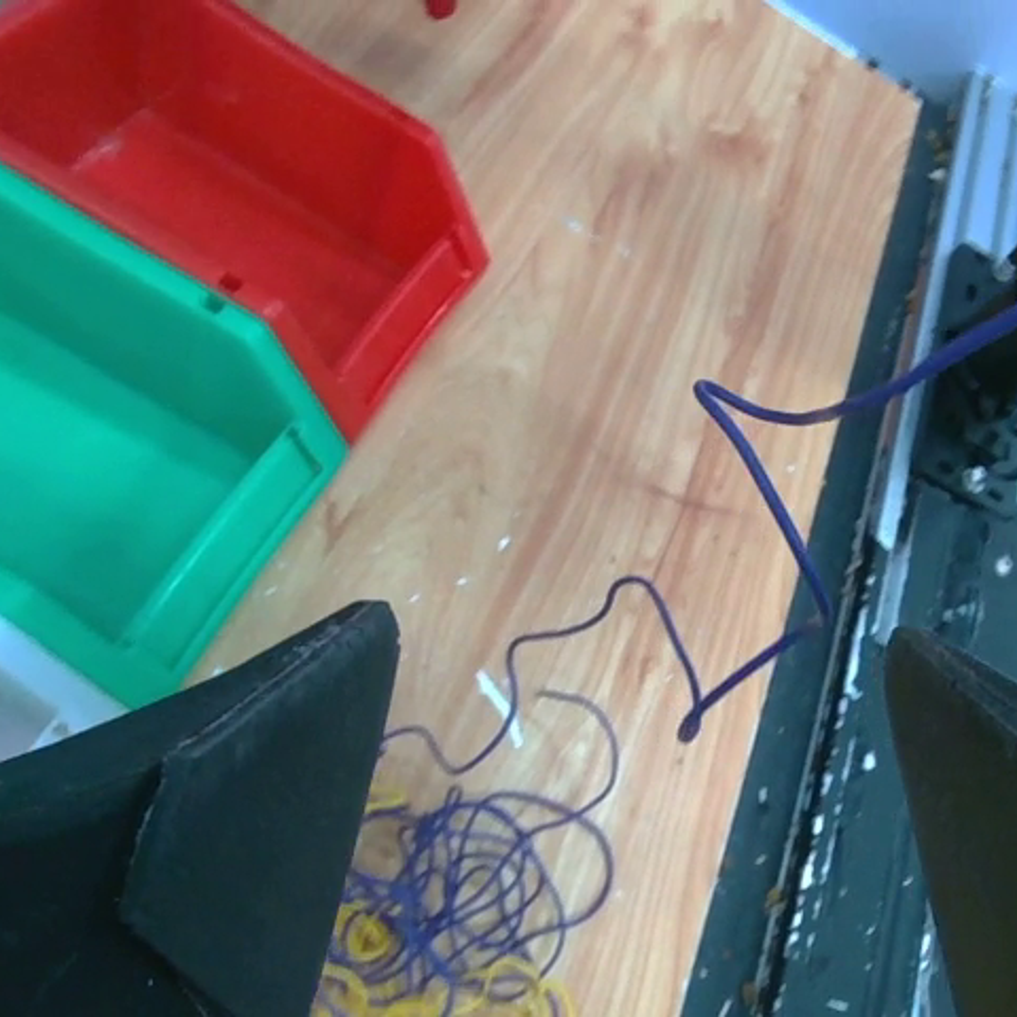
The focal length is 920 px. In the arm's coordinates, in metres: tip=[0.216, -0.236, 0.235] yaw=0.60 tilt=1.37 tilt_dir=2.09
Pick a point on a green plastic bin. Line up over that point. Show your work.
Green plastic bin: at (9, 401)
Where the gripper would land: (422, 829)
Gap right in the image ≈ -0.173 m
Gap up in the image ≈ 0.137 m
Image right, in the arm's axes = (cos(yaw), sin(yaw)) = (cos(0.60), sin(0.60)) = (0.825, 0.565)
Image up, in the arm's axes = (-sin(yaw), cos(yaw)) = (-0.565, 0.825)
Move = gap right × image right + gap up × image up = -0.173 × (0.825, 0.565) + 0.137 × (-0.565, 0.825) = (-0.220, 0.015) m
Goal = tip + move = (0.216, -0.236) + (-0.220, 0.015) = (-0.004, -0.221) m
Length of the move = √((-0.220)² + 0.015²) = 0.221 m
Lined up before moving (within 0.02 m)? 0.221 ≥ 0.02, so no
